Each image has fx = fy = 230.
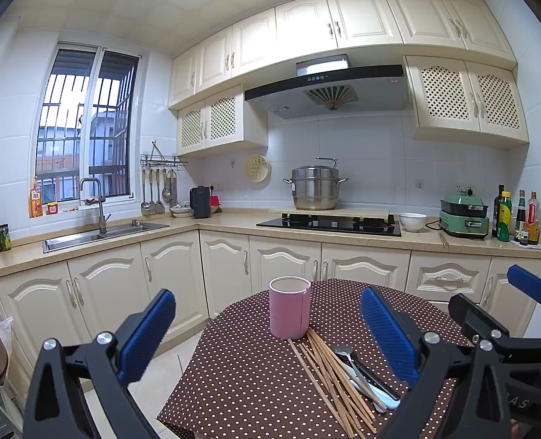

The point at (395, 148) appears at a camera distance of 49.3 inches.
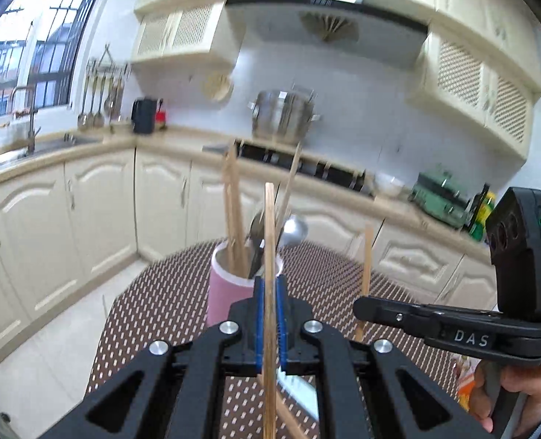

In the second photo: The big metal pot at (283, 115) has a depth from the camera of 36.8 inches.
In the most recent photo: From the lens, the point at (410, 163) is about 43.4 inches away.
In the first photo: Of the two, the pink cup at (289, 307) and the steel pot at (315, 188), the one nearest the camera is the pink cup.
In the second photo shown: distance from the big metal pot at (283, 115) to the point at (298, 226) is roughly 31.9 inches
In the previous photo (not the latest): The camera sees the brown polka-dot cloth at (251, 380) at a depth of 11.4 inches.
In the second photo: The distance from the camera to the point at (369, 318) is 5.5 inches.
